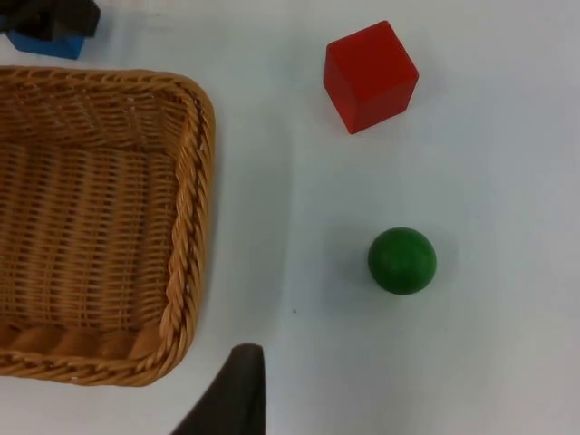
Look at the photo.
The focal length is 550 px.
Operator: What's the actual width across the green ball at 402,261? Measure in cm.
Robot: 4.3
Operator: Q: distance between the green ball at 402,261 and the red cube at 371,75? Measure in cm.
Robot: 13.0
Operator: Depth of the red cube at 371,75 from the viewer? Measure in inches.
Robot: 14.8
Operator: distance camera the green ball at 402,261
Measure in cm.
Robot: 34.5
